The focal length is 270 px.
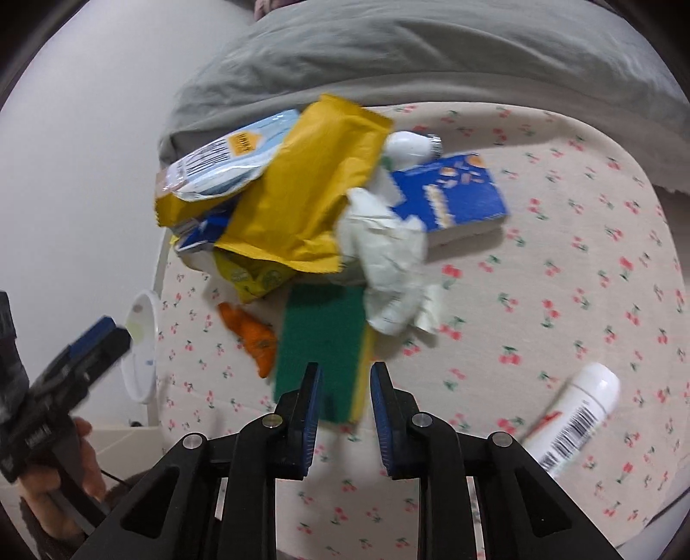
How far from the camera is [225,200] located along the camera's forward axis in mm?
126

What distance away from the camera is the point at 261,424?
7.4 cm

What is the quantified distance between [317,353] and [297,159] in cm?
11.8

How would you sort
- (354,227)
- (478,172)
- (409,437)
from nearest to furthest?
(409,437) < (354,227) < (478,172)

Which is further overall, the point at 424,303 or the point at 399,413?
the point at 424,303

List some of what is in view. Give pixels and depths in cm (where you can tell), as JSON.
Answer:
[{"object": "crumpled white paper", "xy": [388, 267], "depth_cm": 12.7}, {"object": "white bottle", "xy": [574, 409]}, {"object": "orange scrap", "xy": [255, 336], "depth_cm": 20.3}, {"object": "blue box", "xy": [453, 198], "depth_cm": 15.5}, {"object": "green-and-yellow sponge", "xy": [328, 345], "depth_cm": 16.1}, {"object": "large mustard-yellow bag", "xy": [311, 194], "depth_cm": 14.0}]

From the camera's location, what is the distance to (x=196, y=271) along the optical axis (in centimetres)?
27.8

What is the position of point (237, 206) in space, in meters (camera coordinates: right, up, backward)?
(-0.064, 0.056, -0.138)

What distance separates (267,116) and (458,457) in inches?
10.40

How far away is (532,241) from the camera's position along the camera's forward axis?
15.0 centimetres

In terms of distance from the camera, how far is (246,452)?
0.06 m

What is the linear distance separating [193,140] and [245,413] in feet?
0.89

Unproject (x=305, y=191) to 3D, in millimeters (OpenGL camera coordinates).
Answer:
(-23, 63, -139)

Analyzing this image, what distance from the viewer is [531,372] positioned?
0.14 meters

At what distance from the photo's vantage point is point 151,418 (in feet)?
2.05

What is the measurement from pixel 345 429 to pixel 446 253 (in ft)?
0.47

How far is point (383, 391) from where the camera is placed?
9.4 centimetres

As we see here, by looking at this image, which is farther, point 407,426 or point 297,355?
point 297,355
